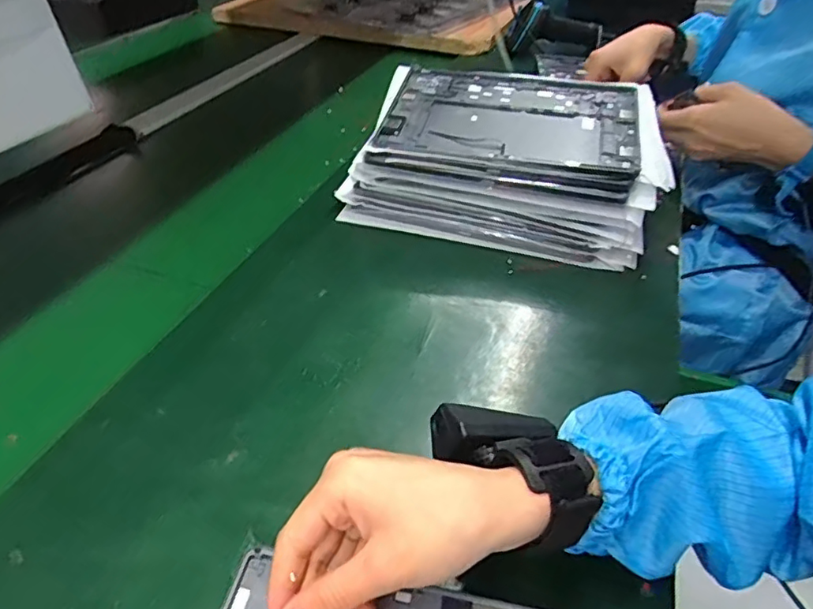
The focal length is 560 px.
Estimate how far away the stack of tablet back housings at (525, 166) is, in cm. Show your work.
Opposite edges: (355, 157), (674, 188)
Physical span ≈ 35.1 cm
Apparent span = sqrt((674 - 355)^2 + (188 - 157)^2) = 321 px
Distance = focal length * physical span / apparent span = 560 * 35.1 / 321 = 61.2 cm
